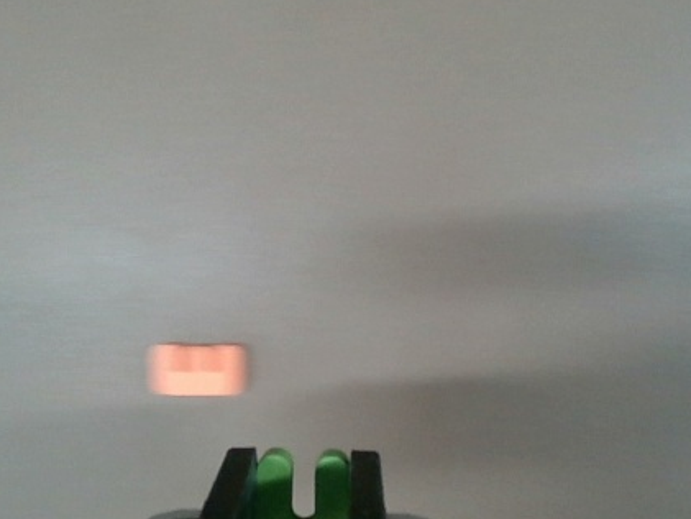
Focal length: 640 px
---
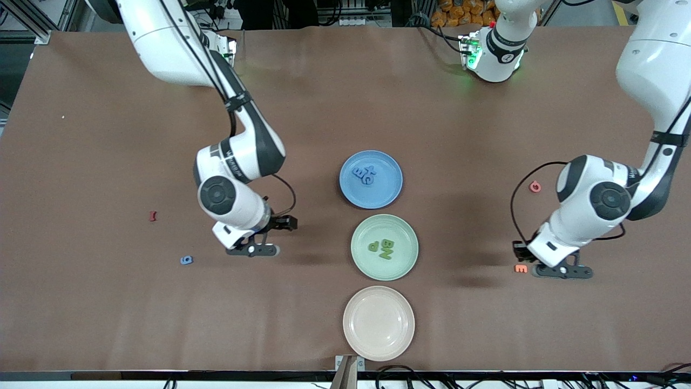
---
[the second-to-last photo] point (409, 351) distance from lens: 0.25 metres
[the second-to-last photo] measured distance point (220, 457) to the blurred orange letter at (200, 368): 0.04 metres
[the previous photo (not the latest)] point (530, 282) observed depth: 0.25 metres
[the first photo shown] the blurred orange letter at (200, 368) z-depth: 0.25 metres
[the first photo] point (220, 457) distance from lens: 0.26 metres
